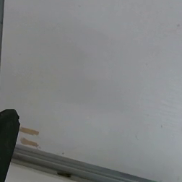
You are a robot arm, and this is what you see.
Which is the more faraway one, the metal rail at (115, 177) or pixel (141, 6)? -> The metal rail at (115, 177)
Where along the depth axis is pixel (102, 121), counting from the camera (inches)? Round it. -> 14 inches
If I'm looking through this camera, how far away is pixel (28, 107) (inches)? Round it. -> 15 inches
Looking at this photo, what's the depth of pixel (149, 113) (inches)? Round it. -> 14 inches
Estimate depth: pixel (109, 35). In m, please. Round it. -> 0.32 metres
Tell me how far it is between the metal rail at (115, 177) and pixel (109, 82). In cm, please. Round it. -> 14 centimetres
